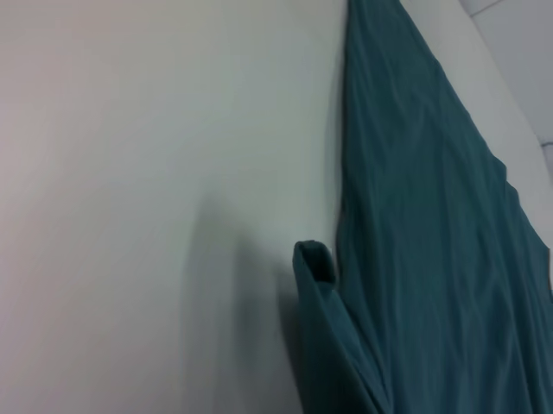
(1) Is point [50, 190] located more distant from the camera compared to point [270, 28]?
A: Yes B: No
Solution: B: No
(2) What distance is there between point [485, 20] and point [187, 130]?
A: 450 millimetres B: 882 millimetres C: 1731 millimetres
Solution: B: 882 millimetres
(3) Looking from the camera, how much further away is point [485, 20] than point [187, 130]?
A: 431 millimetres B: 1197 millimetres C: 1995 millimetres D: 719 millimetres
Solution: D: 719 millimetres
(4) whats closer to the camera point [261, 272] or point [495, 56]
A: point [261, 272] B: point [495, 56]
Solution: A: point [261, 272]
